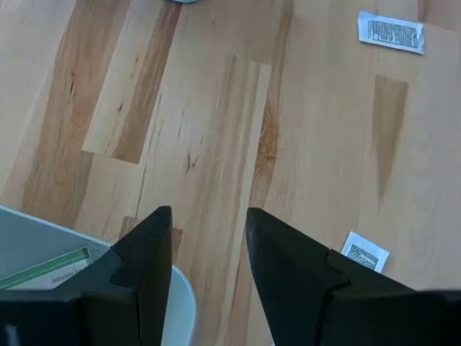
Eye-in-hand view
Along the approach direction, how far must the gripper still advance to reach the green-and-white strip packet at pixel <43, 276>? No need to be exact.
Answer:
8 centimeters
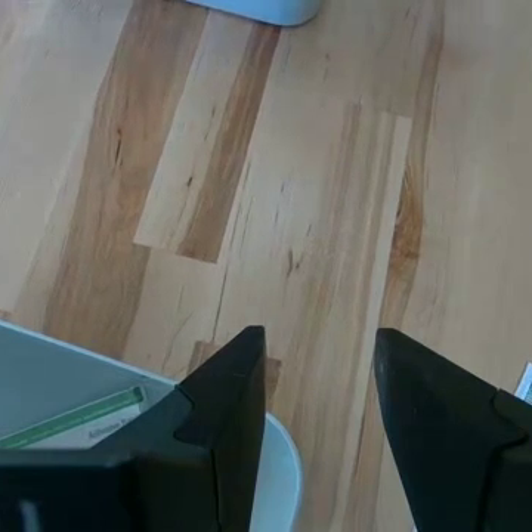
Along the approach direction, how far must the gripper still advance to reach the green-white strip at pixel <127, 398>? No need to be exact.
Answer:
9 centimeters
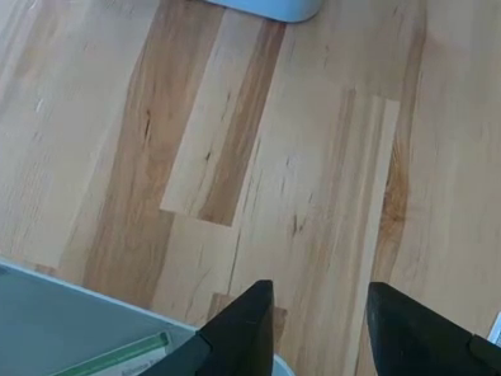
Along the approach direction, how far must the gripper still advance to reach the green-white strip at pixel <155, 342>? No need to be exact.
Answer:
9 centimeters
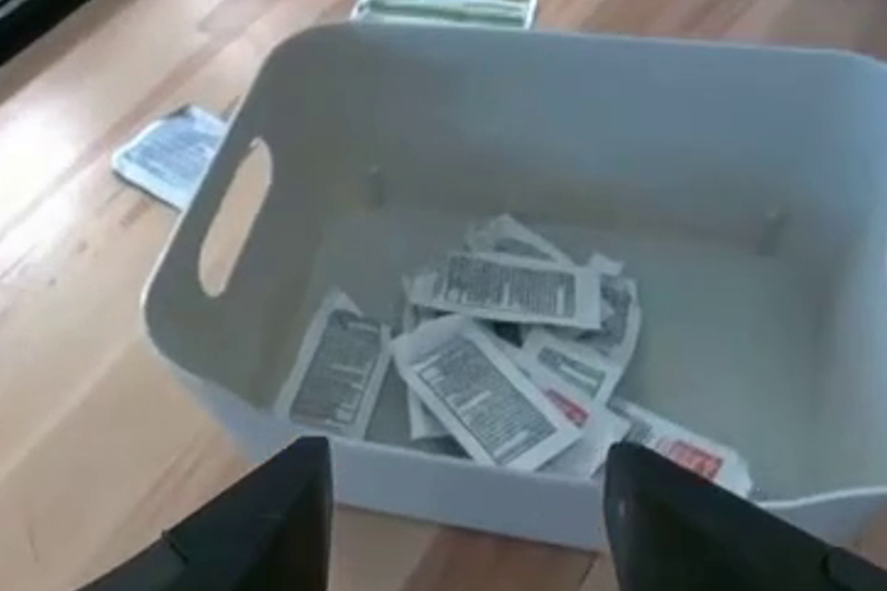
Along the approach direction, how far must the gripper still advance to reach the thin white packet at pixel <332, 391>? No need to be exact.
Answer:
15 centimeters
